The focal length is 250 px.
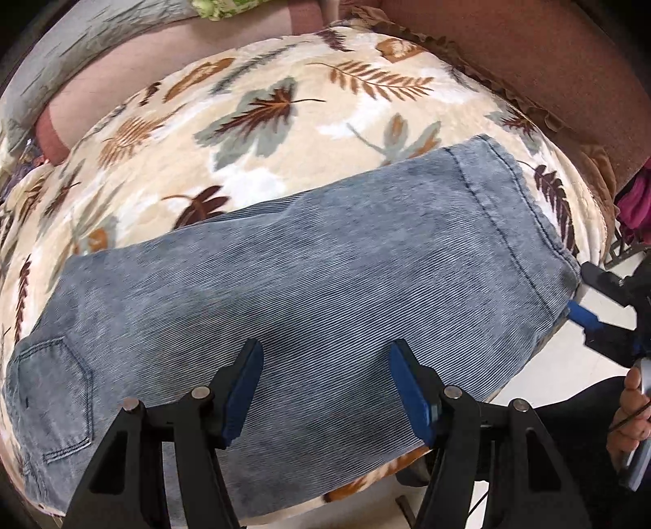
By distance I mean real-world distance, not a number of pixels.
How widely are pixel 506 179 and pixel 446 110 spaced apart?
139mm

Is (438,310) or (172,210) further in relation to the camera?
(172,210)

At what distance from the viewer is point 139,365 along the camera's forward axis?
0.128 metres

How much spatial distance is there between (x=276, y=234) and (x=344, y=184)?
6.2 centimetres

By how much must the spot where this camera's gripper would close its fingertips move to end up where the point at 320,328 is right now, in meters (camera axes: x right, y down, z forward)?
(-0.002, -0.008, 0.006)

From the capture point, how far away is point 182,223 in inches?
7.22

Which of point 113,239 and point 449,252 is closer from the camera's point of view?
point 449,252

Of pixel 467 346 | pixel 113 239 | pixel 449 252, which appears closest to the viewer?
pixel 467 346

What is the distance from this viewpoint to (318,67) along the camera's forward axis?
27.0 centimetres

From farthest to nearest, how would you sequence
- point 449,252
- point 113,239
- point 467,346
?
1. point 113,239
2. point 449,252
3. point 467,346

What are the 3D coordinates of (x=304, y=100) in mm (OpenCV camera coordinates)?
(-23, -209, 236)

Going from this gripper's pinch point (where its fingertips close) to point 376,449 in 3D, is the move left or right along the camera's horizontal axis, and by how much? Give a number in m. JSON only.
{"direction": "right", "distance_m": 0.028}

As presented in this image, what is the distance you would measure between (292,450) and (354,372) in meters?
0.057

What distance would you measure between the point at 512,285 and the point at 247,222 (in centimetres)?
19.3

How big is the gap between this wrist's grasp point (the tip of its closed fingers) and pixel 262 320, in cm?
3.8

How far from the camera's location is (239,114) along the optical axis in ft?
0.761

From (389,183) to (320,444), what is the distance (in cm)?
17.8

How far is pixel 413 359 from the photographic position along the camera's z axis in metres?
0.092

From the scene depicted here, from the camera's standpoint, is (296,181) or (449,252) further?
(296,181)

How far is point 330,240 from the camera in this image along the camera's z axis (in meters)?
0.158

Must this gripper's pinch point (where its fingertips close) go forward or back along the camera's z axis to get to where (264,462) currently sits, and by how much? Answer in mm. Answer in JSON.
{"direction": "back", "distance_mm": 18}

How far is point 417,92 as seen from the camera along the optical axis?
246 mm

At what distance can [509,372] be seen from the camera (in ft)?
0.383

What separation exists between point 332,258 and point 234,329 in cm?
7.3

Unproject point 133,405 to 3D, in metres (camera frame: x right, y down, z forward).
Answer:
(-0.067, 0.044, 0.060)

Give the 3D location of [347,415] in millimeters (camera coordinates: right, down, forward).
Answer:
(12, 73, 120)

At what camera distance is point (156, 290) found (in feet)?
0.485
